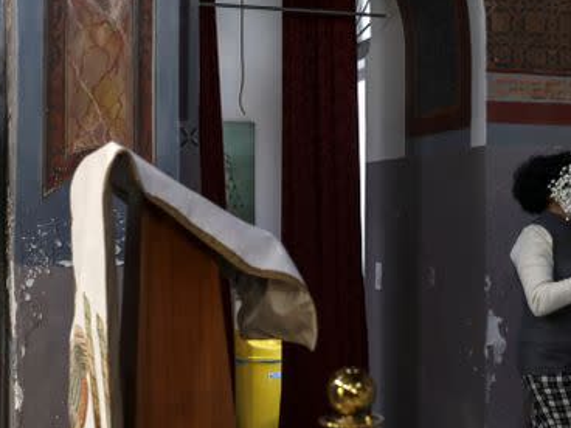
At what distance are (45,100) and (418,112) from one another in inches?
110

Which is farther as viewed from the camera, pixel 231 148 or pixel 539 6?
pixel 231 148

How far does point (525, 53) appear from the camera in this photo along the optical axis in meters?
5.19

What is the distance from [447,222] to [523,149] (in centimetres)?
56

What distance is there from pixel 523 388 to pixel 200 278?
10.9ft

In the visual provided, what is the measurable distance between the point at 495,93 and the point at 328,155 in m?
1.11

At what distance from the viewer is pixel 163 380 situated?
2154 millimetres

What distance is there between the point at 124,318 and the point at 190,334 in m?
0.17

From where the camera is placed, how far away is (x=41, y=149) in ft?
11.1

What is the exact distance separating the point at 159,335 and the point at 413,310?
3.80 m

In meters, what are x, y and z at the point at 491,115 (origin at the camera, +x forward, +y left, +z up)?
(5.15, -0.96, 0.46)

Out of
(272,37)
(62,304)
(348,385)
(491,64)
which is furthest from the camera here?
(272,37)

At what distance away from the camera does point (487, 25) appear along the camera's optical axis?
16.8 ft

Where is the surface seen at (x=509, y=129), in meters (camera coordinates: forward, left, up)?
(5.17, -1.05, 0.40)

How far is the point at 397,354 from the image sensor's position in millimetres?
5998

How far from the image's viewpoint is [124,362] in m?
2.20

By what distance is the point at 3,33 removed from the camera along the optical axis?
3.81m

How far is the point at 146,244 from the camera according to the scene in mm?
2137

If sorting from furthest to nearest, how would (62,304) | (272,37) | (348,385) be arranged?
(272,37)
(62,304)
(348,385)

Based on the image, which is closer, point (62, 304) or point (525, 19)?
point (62, 304)

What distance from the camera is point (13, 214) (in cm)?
342

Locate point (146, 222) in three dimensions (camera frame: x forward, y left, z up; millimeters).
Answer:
(2140, 277, -17)
